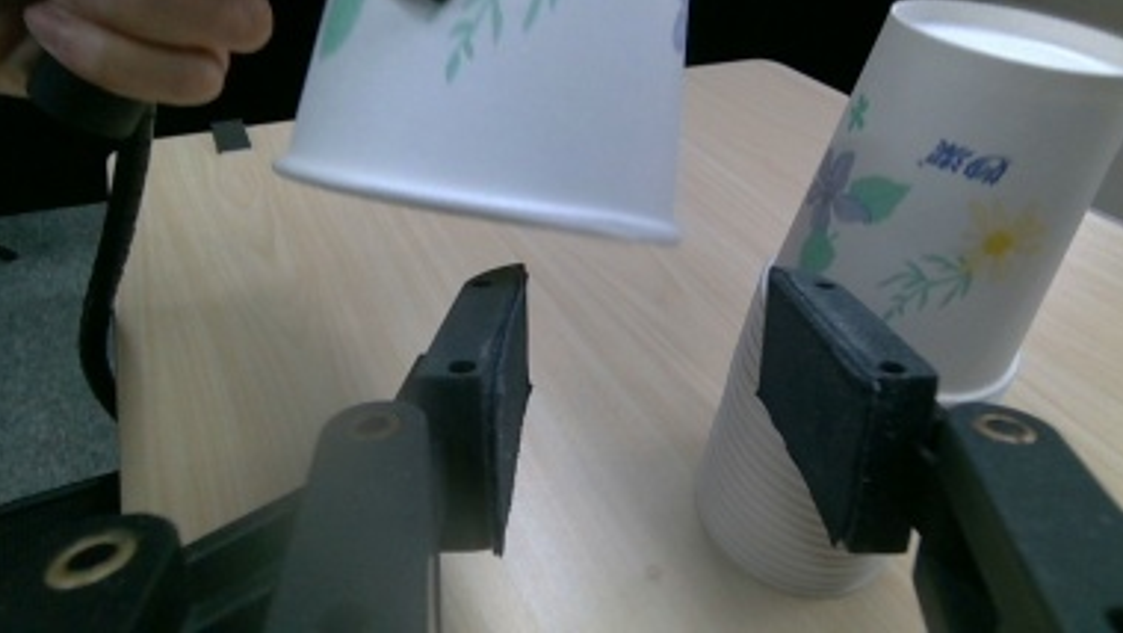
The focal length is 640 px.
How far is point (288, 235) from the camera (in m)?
0.357
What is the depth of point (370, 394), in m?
0.272
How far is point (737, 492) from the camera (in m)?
0.212
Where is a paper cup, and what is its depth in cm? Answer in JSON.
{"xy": [997, 96], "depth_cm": 12.5}
